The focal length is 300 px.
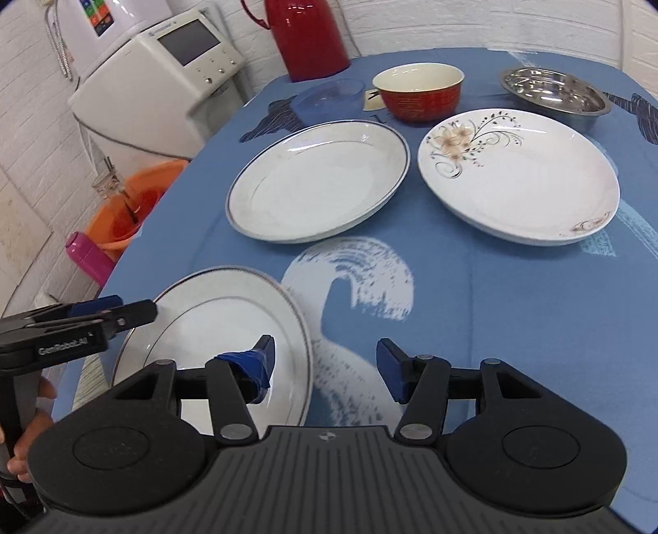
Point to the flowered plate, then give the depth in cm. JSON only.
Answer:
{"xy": [520, 175], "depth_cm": 22.8}

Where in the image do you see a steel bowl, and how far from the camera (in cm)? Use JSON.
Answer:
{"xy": [552, 96], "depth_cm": 26.5}

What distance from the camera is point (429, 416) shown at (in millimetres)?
62

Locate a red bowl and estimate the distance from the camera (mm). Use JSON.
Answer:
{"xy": [419, 96], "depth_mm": 275}

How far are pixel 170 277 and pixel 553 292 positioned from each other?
0.339 m

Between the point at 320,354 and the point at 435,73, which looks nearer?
the point at 320,354

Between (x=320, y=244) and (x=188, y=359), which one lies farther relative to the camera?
(x=320, y=244)

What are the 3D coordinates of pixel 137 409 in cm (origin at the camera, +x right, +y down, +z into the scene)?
(-4.4, 3.3, 5.5)

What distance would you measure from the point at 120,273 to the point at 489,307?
408mm

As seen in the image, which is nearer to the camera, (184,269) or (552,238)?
(552,238)

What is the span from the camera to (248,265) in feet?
0.868

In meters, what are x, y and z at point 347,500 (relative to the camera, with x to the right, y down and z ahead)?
(0.003, 0.037, 0.039)

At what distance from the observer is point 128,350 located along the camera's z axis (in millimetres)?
192

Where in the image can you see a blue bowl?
(331, 98)

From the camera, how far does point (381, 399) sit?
6.53 inches

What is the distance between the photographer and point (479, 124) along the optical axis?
26.0 centimetres

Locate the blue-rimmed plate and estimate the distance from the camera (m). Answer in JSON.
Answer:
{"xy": [318, 185], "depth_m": 0.292}

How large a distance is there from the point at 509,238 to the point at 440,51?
569mm

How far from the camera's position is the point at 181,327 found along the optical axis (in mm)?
199

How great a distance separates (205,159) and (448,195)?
1.314 ft

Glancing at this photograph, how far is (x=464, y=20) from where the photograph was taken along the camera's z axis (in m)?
0.448

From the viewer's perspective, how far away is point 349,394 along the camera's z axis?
0.569ft
